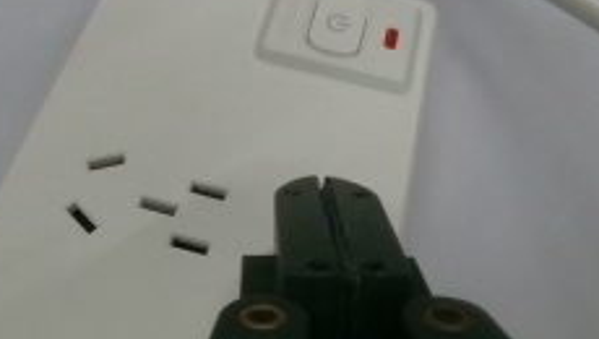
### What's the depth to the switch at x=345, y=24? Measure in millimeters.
Approximately 142 millimeters

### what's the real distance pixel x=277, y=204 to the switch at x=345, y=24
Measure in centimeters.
Approximately 5.9 centimeters

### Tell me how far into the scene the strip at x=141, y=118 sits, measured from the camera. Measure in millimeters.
Approximately 126 millimeters

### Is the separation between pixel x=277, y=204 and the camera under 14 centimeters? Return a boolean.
True

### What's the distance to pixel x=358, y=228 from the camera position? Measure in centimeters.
Approximately 8.8 centimeters

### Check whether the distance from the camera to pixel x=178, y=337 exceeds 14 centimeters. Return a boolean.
False

